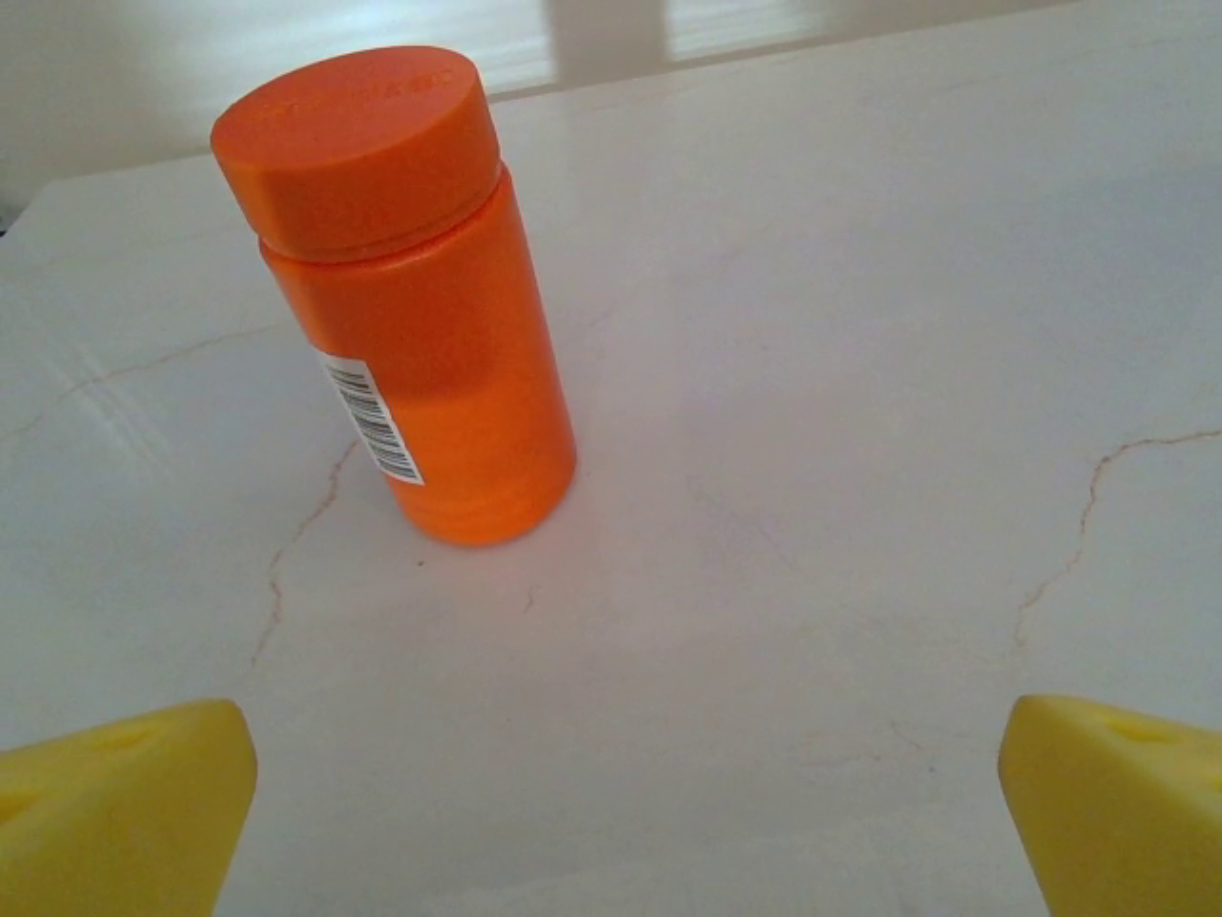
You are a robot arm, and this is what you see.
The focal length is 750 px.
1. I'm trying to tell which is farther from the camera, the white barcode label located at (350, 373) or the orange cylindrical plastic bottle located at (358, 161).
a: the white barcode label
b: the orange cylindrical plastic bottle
a
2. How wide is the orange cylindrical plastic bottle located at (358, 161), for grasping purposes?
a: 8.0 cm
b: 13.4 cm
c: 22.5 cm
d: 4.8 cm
d
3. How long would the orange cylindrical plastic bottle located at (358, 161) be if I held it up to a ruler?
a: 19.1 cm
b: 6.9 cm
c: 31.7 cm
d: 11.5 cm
d
